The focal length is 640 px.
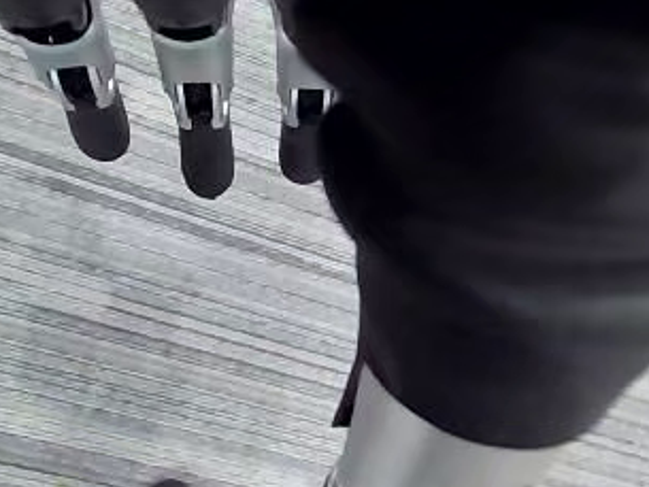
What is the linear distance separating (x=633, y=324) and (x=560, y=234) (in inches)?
0.85

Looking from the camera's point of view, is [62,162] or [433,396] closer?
[433,396]

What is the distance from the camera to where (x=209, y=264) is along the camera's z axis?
0.543 m

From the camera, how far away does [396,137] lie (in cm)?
6.7

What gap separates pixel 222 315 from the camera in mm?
542

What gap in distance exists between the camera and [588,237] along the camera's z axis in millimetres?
69

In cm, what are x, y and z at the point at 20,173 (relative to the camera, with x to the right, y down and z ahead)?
(-24.7, -5.6, 50.6)

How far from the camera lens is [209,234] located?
0.546 metres

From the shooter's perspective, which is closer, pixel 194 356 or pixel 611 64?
pixel 611 64

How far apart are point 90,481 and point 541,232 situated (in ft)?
1.697

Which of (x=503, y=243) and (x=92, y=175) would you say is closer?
(x=503, y=243)

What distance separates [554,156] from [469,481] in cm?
7.6

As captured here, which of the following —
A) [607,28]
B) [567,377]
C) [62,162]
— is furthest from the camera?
[62,162]

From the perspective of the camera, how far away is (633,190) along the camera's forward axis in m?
0.066

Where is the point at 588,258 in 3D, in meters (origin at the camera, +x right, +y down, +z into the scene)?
(0.028, 0.002, 0.071)

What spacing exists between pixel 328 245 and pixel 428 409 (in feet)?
1.572

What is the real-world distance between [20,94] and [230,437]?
0.330 metres

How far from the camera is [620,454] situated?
65.1 cm

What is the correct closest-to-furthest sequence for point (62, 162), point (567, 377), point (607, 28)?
point (607, 28)
point (567, 377)
point (62, 162)

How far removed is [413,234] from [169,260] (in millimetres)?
483

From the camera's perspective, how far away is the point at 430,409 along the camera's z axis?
0.321 feet

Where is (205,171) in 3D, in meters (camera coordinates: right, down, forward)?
(-0.045, -0.026, 0.233)

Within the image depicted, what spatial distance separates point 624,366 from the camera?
9.3 cm
